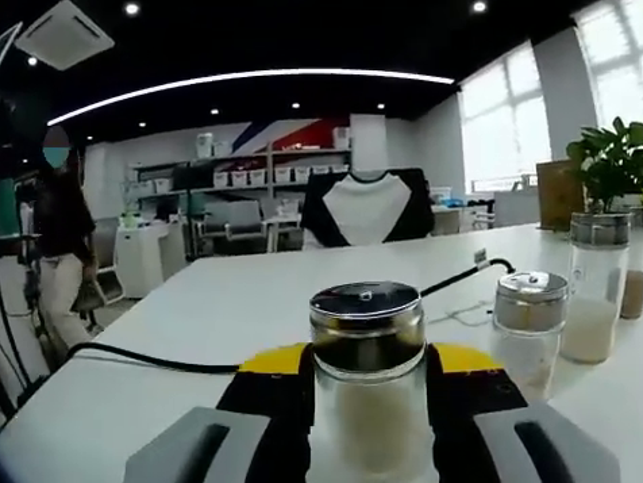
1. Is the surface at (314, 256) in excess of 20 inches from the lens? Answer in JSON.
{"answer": true}
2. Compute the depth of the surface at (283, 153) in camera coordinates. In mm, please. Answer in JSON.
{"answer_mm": 4767}
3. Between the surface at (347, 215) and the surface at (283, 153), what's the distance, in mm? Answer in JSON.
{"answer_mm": 4092}
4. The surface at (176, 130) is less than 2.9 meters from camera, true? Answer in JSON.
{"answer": false}
